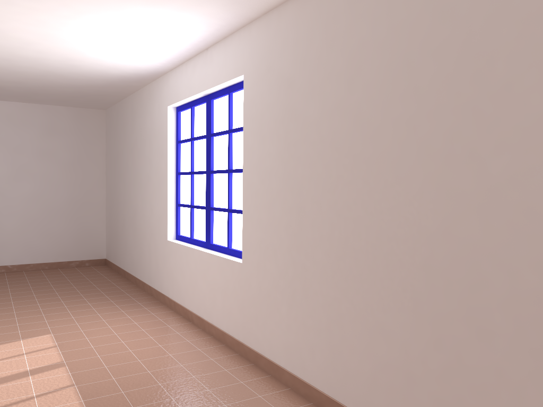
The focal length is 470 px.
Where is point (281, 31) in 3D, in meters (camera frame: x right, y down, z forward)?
(0.07, -1.14, 3.09)

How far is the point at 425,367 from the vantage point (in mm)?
2113

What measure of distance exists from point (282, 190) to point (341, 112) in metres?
0.73

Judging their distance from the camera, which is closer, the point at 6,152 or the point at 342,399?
the point at 342,399

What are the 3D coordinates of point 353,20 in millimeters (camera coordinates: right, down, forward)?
(437, -971, 2493)

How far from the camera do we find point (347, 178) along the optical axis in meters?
2.55

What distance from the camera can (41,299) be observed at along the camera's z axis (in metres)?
5.31

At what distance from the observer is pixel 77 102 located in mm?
6836

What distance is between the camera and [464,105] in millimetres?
1925

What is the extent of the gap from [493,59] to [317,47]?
1.17 m

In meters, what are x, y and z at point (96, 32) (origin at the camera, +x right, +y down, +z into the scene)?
(-1.38, -1.35, 3.71)

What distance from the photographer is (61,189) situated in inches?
286

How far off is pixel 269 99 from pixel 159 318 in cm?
252

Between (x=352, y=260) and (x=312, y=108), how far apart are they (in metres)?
0.94

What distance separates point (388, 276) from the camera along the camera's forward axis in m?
2.30

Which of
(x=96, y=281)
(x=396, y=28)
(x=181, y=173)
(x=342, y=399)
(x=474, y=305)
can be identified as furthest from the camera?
(x=96, y=281)

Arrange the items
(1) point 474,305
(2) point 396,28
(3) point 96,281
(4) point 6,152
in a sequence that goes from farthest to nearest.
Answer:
(4) point 6,152 > (3) point 96,281 > (2) point 396,28 > (1) point 474,305

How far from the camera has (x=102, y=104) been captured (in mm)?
6992

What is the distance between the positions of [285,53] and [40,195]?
547 centimetres

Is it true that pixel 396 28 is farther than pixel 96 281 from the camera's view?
No

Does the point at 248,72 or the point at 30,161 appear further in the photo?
the point at 30,161

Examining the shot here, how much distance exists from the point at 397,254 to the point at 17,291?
5070 millimetres

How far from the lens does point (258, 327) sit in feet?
11.1
